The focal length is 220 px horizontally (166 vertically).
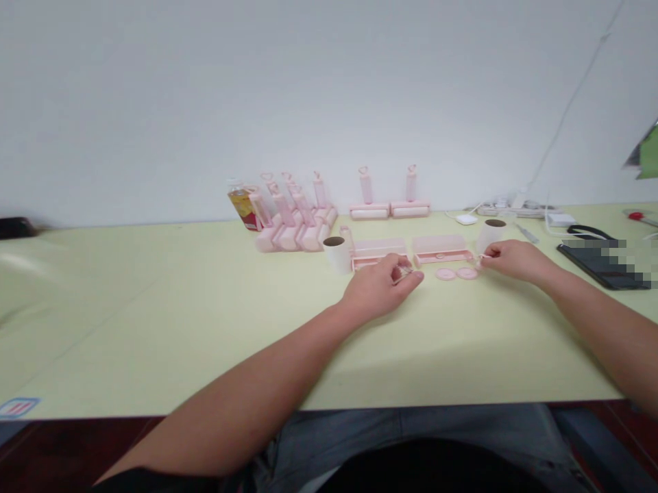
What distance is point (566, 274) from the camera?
0.24m

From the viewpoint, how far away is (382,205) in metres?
0.64

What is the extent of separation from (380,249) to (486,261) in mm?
218

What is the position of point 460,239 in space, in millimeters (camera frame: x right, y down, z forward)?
(305, -23, 470)

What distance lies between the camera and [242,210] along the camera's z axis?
672 millimetres

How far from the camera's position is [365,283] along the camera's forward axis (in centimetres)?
28.0

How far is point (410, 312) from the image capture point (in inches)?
13.69

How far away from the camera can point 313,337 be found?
264 millimetres

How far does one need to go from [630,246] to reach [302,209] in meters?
0.77

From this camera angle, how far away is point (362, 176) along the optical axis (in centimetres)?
58.7

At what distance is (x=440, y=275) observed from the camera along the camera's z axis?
394mm

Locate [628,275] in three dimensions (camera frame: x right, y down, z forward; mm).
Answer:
(532, 70, 284)

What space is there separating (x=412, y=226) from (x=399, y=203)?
109 millimetres

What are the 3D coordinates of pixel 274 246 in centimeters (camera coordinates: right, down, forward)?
(-12.2, 0.1, 57.6)

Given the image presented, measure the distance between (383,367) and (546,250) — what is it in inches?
18.47

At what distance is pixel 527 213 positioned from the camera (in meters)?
0.53
